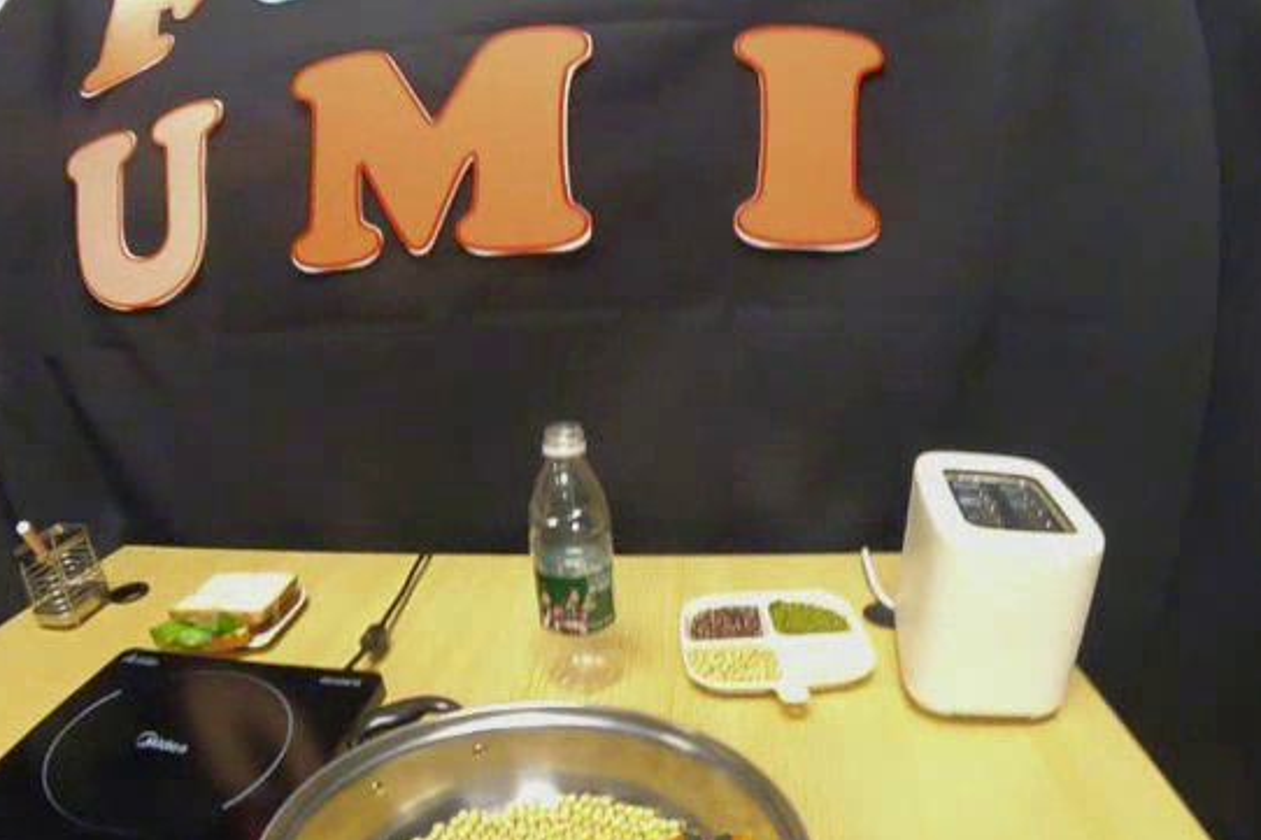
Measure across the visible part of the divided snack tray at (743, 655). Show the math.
Physical span ≈ 15.6 cm
Edge pixels: (680, 646), (871, 646)
Span in the image = 871 − 680 = 191 px
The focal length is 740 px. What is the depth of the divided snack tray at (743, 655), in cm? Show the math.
Depth = focal length × physical span / span in the image = 740 × 15.6 / 191 = 60.4 cm
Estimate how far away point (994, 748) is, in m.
0.47
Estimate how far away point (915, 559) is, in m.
0.57
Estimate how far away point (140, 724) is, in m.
0.39
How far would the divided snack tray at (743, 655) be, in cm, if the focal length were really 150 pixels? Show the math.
Depth = focal length × physical span / span in the image = 150 × 15.6 / 191 = 12.3 cm
